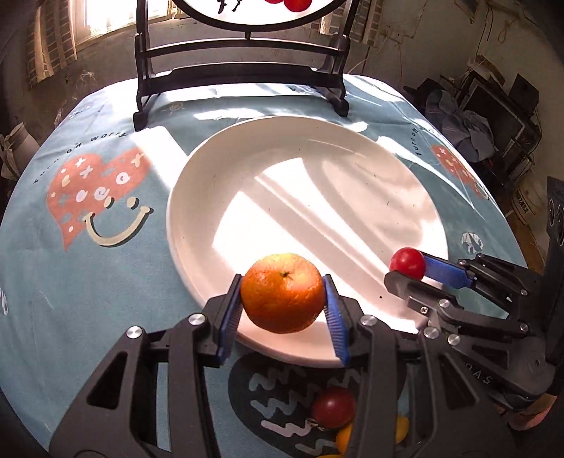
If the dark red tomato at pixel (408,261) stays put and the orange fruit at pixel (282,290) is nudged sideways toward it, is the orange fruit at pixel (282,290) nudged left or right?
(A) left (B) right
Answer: B
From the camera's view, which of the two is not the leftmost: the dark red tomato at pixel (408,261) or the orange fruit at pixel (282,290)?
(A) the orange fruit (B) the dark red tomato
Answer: B
